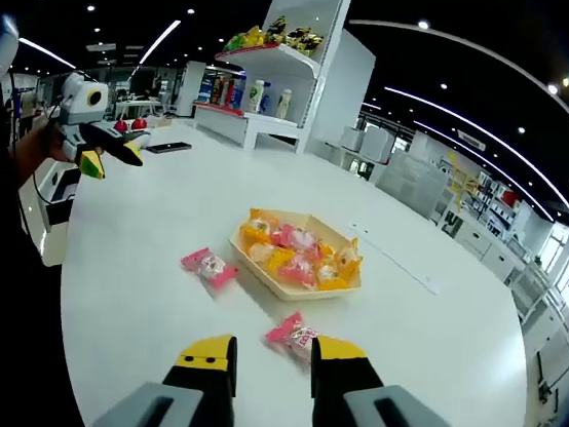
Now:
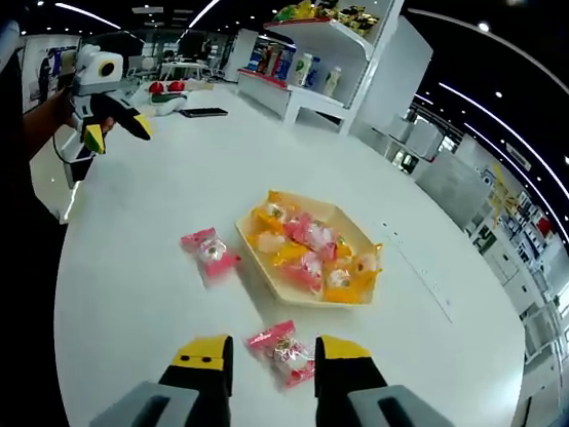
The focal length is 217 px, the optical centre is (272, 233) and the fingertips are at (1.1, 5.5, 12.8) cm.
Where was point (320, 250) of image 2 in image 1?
[306, 252]
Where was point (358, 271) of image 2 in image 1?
[343, 264]
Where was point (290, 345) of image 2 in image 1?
[303, 332]
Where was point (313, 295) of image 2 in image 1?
[309, 289]
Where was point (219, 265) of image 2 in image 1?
[221, 277]
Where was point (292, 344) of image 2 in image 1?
[304, 331]
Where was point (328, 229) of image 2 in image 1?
[309, 233]
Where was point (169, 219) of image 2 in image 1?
[162, 245]
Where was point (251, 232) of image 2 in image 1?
[243, 246]
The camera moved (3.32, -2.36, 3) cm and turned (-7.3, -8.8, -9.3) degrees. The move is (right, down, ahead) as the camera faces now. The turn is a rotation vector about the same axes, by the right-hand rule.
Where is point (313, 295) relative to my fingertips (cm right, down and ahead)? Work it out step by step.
In image 1: (309, 289)
Lens distortion: small
With the camera's turn undone = (309, 289) rotated by (7.3, 8.8, 9.3) degrees = (335, 270)
Disparity in y = 270 − 295 = -25 px
Pixels from centre = 270 − 233 = 37 px
Depth = (focal length × move down − pixels from centre × move ahead) / disparity = (217 × (-2.36) − 37 × 3) / (-25) = (-512.12 − 111) / (-25) = -623.12 / (-25) = 24.9 cm
Right of the camera ≈ 4.9 cm
Down from the camera ≈ 7.3 cm
Offset = (right, down, depth) − fingertips = (4.9, 7.3, 24.9) − (1.1, 5.5, 12.8) = (3.8, 1.8, 12.1) cm
Between the fingers? no
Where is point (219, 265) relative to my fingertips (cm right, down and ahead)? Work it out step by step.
In image 1: (221, 277)
Lens distortion: small
With the camera's turn undone = (221, 277) rotated by (7.3, 8.8, 9.3) degrees = (252, 242)
Disparity in x = 252 − 219 = 33 px
Pixels from centre = 252 − 272 = -20 px
Depth = (focal length × move right − pixels from centre × move ahead) / disparity = (217 × 3.32 − (-20) × 3) / 33 = (720.44 − (-60)) / 33 = 780.44 / 33 = 23.6 cm
Right of the camera ≈ -6.0 cm
Down from the camera ≈ 3.5 cm
Offset = (right, down, depth) − fingertips = (-6.0, 3.5, 23.6) − (1.1, 5.5, 12.8) = (-7.1, -2.0, 10.8) cm
Between the fingers? no
